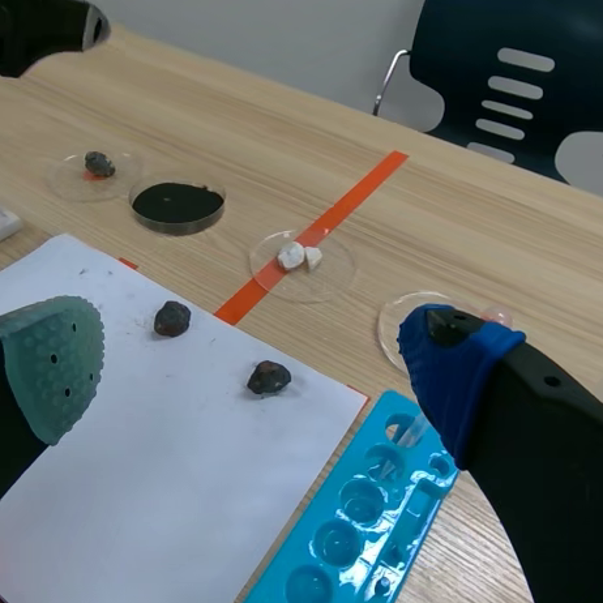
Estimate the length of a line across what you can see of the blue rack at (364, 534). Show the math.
True size: about 5.4 cm
Edge pixels: (308, 504), (408, 571)
Apparent size = sqrt((408 - 308)^2 + (571 - 504)^2) = 120 px
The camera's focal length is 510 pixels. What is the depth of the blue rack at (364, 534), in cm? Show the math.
Distance = focal length * true size / apparent size = 510 * 5.4 / 120 = 22.9 cm
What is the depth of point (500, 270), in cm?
45.5
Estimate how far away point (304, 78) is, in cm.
122.3
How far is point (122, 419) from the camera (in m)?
0.327
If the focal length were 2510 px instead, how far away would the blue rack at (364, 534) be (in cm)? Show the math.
Distance = focal length * true size / apparent size = 2510 * 5.4 / 120 = 113.0 cm
